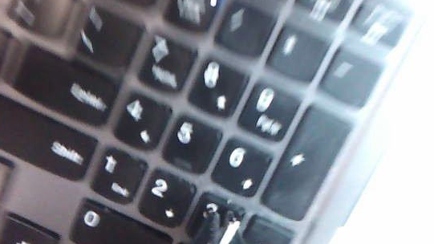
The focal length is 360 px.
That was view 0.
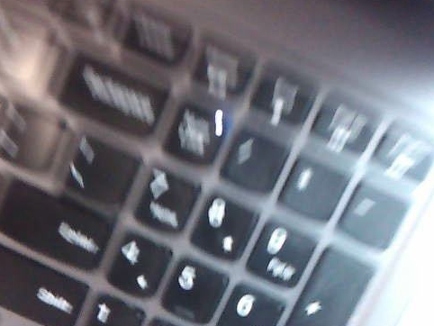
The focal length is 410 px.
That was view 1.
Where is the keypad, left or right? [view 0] left
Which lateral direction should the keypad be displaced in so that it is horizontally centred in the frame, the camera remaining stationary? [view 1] right
